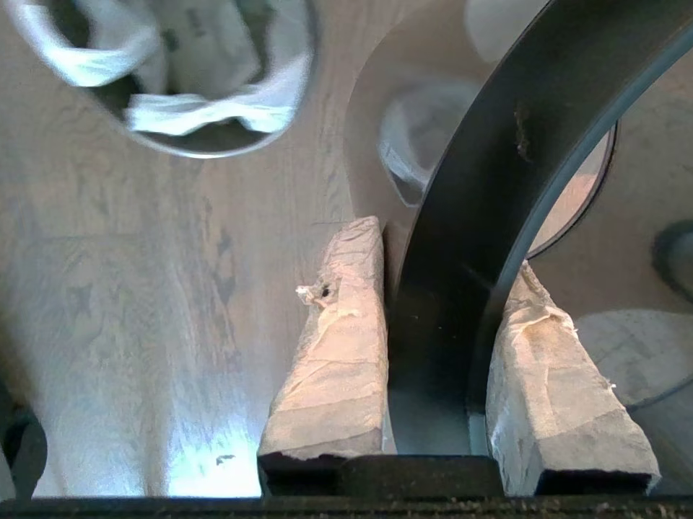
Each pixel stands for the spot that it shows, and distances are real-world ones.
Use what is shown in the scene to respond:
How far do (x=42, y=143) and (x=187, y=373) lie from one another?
0.457m

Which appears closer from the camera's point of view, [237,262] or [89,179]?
[89,179]

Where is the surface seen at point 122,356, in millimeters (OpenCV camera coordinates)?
(-388, 169, 847)

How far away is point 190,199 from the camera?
75.5 cm

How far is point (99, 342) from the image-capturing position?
82.0cm

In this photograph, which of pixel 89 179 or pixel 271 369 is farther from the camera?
pixel 271 369

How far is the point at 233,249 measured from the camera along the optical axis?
814 millimetres

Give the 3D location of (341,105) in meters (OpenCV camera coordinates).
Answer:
(-0.007, -0.247, 0.753)

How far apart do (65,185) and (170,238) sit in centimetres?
15.7

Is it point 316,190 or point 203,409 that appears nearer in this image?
point 316,190

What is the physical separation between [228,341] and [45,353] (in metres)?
0.285

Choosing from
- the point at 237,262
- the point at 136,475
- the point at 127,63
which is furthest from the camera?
the point at 136,475

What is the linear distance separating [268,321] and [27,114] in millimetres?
482

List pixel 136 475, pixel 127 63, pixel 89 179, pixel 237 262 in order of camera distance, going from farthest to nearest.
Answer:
1. pixel 136 475
2. pixel 237 262
3. pixel 89 179
4. pixel 127 63

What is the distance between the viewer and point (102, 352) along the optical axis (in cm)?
83.1

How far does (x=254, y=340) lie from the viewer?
0.909 meters

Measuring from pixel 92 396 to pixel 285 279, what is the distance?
0.399m

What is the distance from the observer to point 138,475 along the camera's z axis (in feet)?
3.244

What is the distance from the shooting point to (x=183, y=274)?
0.806m

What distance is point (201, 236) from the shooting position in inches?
30.95

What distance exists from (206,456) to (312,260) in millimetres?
504

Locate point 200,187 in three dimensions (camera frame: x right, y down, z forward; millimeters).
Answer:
(-226, -112, 752)

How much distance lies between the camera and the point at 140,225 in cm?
75.2
